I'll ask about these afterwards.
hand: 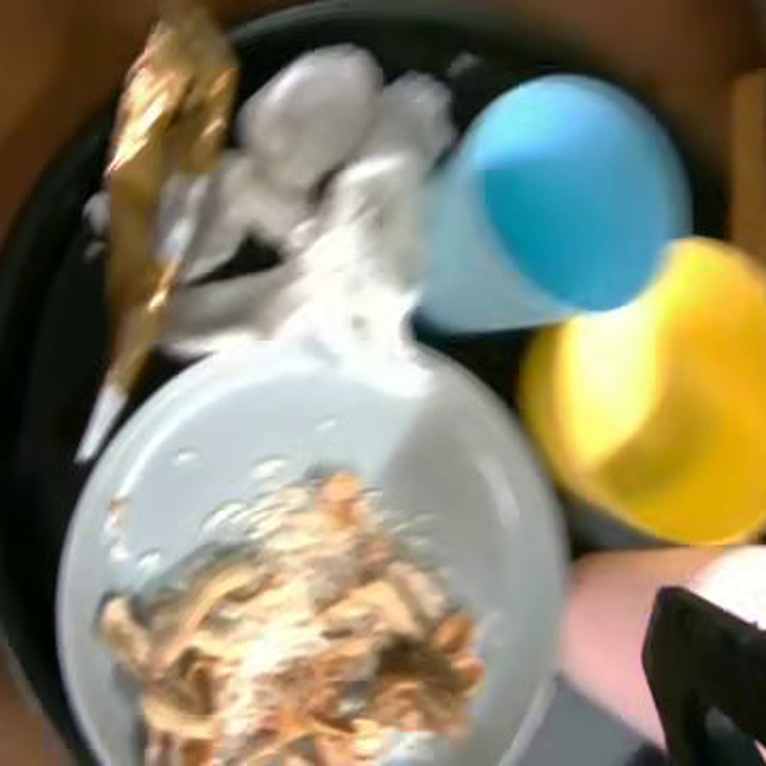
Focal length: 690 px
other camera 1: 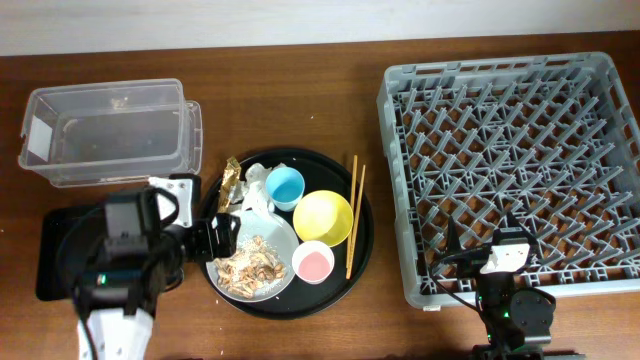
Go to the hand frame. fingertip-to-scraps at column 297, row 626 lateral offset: 0.3 inches left.
